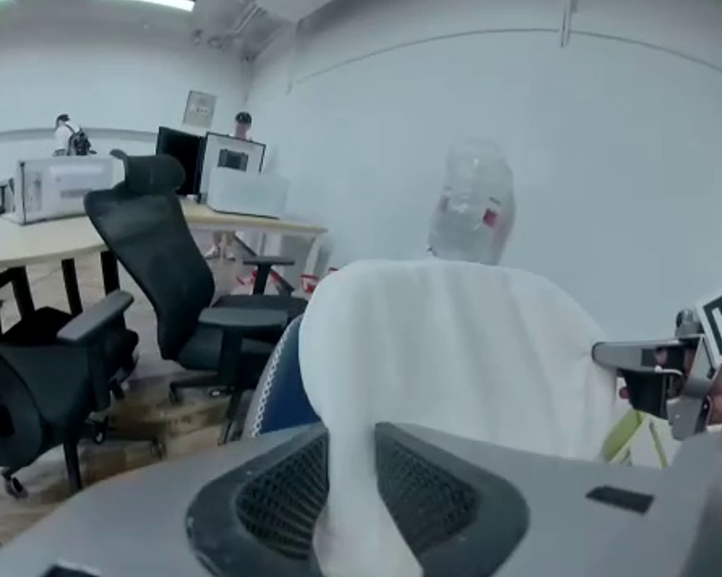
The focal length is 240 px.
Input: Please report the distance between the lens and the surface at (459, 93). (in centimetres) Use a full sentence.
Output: The depth of the surface at (459, 93) is 111.5 cm.
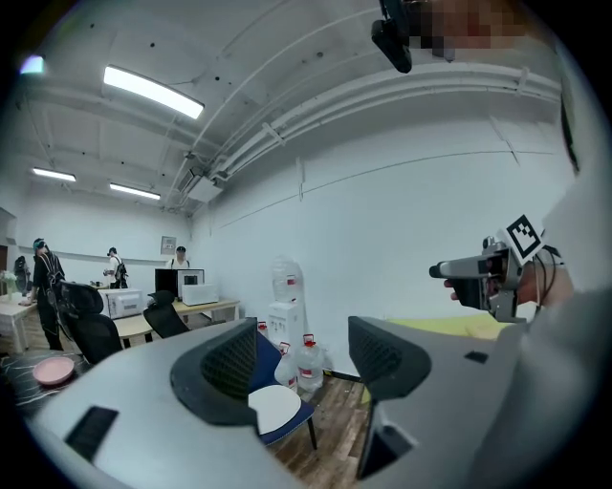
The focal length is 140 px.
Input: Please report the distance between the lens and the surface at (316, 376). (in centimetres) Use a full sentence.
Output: The depth of the surface at (316, 376) is 113.7 cm.
